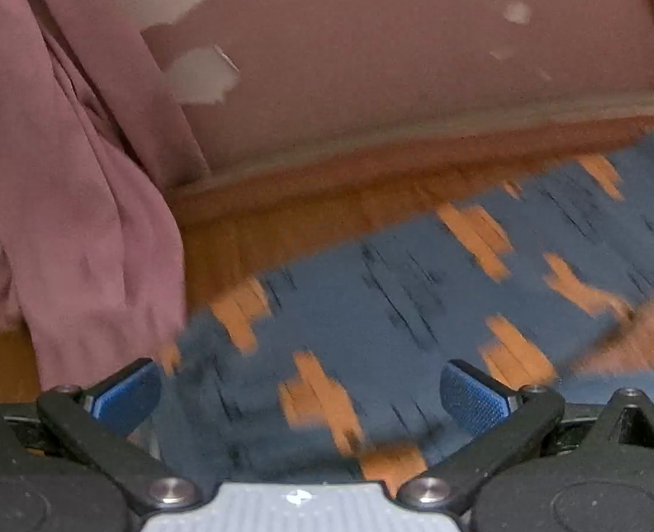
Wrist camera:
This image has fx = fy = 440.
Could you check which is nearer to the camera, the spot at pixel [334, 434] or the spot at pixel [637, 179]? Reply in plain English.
Of the spot at pixel [334, 434] and the spot at pixel [637, 179], the camera is closer to the spot at pixel [334, 434].

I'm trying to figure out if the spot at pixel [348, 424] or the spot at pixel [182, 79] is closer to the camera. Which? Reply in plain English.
Looking at the spot at pixel [348, 424] and the spot at pixel [182, 79], what sits nearer the lens is the spot at pixel [348, 424].

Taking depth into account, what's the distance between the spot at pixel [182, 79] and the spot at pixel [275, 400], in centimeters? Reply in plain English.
The spot at pixel [182, 79] and the spot at pixel [275, 400] are 34.8 centimetres apart.

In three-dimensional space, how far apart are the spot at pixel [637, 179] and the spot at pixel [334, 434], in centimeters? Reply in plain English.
The estimated distance from the spot at pixel [334, 434] to the spot at pixel [637, 179] is 43.7 centimetres.

